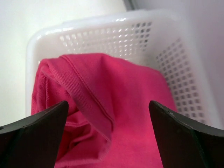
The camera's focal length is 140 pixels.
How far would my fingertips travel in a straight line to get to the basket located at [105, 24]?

14.8cm

